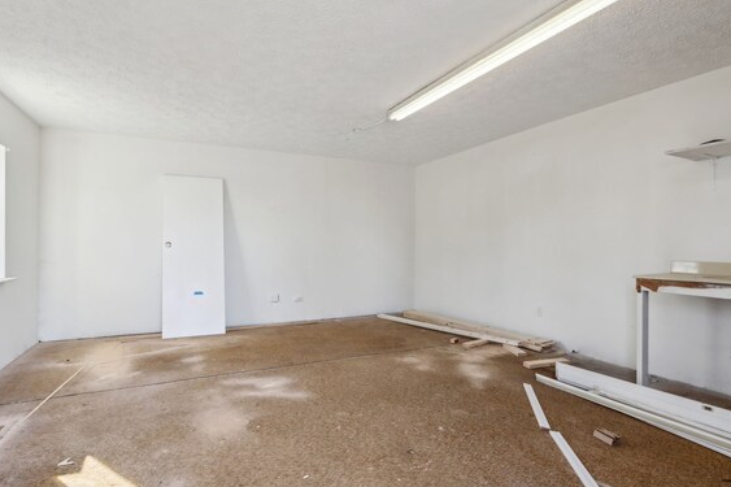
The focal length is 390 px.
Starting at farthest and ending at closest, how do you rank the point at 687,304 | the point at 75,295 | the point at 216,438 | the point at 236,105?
the point at 75,295 > the point at 236,105 > the point at 687,304 > the point at 216,438

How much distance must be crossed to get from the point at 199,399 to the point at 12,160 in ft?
10.8

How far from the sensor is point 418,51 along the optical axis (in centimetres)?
303

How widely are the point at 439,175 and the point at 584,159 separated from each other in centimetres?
259

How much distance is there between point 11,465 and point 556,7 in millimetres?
4156

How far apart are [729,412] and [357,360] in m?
2.95

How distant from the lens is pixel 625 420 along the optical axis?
2.74m

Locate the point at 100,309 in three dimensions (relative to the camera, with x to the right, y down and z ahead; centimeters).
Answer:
(-349, 87, 514)

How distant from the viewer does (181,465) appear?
2184mm

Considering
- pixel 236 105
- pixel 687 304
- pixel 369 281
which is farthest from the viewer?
pixel 369 281

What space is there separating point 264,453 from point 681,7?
12.3 ft

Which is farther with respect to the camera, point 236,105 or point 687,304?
point 236,105

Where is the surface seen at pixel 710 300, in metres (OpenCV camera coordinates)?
(2.93, 0.49, 3.32)

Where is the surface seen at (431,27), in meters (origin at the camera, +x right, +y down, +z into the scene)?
(0.45, -1.47, 2.71)

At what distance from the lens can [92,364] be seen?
13.1 feet

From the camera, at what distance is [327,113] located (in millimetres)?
4425

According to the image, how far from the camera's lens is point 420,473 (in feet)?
6.94

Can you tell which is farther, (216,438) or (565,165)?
(565,165)

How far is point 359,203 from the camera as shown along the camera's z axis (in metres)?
6.81

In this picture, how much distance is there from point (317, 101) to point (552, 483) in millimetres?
3702

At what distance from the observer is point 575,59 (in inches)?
124

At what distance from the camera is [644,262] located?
382cm

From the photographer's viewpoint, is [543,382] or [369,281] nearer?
[543,382]
